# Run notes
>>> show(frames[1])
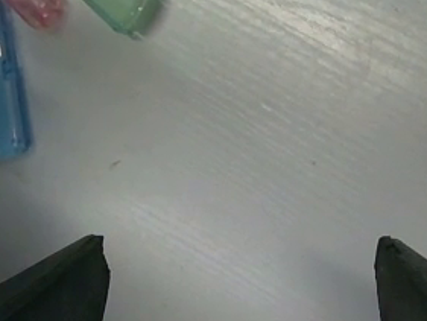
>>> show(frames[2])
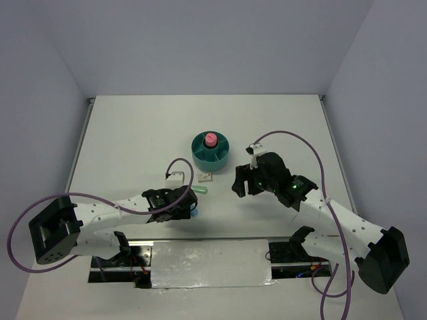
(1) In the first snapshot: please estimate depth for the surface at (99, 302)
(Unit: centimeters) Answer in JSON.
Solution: {"answer_cm": 14.6}
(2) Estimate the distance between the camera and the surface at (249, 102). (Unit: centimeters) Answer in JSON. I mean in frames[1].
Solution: {"answer_cm": 26.7}
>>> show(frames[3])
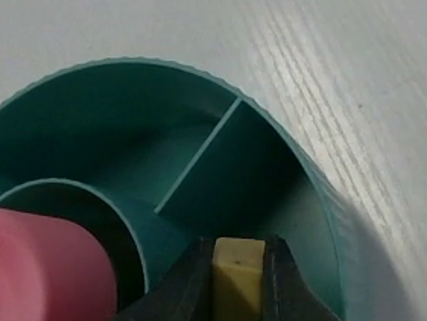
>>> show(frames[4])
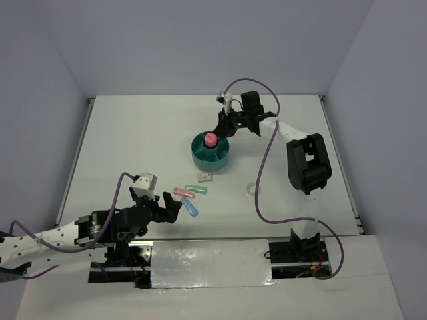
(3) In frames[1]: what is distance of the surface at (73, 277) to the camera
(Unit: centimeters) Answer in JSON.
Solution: {"answer_cm": 12.6}
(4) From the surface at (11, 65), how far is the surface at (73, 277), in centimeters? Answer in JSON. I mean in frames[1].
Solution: {"answer_cm": 21.0}
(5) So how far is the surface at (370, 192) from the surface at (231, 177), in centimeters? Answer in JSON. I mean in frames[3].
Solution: {"answer_cm": 7.8}
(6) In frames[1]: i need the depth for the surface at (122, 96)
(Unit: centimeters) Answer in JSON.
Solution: {"answer_cm": 29.3}
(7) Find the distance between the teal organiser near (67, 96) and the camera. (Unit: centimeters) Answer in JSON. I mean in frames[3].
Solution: {"answer_cm": 20.1}
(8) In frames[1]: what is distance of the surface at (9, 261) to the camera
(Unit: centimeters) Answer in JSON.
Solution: {"answer_cm": 32.4}
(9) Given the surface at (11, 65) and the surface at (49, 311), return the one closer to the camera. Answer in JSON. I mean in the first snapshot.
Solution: {"answer": "surface at (49, 311)"}
